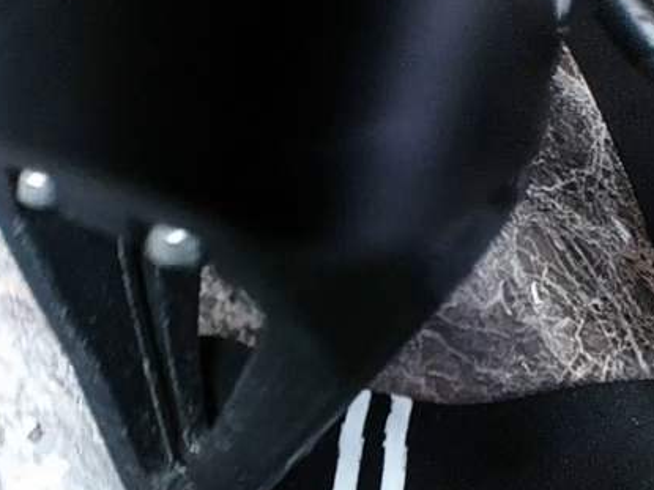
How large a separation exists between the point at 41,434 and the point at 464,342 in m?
0.081

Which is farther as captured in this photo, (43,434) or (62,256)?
(43,434)

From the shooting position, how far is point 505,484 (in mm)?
97

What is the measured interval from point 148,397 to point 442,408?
0.186 feet

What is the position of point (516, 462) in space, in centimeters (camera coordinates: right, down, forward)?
(3.9, 4.3, 9.8)

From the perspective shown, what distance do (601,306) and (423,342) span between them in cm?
4.3

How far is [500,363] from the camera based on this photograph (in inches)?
3.97

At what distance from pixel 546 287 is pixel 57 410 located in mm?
98

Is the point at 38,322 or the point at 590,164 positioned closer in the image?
the point at 38,322

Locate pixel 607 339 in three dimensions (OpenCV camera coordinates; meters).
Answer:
(0.061, 0.020, 0.106)

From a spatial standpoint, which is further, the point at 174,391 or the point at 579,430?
the point at 579,430

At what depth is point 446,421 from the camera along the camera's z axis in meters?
0.097

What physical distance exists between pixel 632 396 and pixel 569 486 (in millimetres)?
25

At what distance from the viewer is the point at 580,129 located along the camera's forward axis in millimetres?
111

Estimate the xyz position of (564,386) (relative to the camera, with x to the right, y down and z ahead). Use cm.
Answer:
(5.0, 2.9, 10.3)

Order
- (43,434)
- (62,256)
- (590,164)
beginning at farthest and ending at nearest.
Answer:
(590,164) > (43,434) > (62,256)

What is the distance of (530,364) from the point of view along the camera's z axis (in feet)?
0.334

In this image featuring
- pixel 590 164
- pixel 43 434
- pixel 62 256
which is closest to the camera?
pixel 62 256

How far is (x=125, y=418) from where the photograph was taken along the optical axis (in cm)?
6.2

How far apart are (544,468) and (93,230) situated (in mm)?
96

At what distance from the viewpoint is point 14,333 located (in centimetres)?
8.6

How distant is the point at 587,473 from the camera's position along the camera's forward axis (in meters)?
0.100

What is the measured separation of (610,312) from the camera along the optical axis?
0.107m
